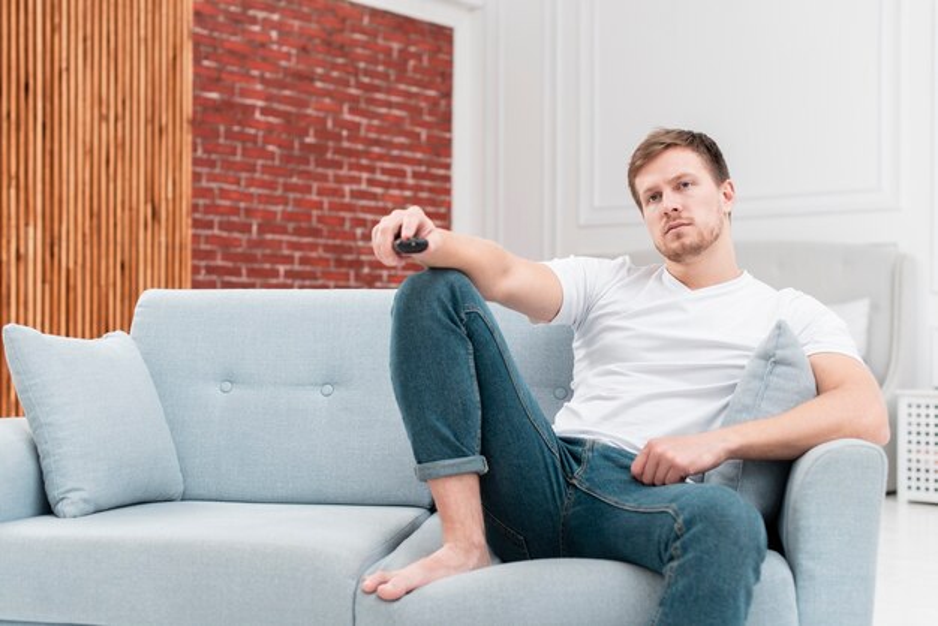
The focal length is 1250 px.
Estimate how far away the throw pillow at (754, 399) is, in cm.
217.4
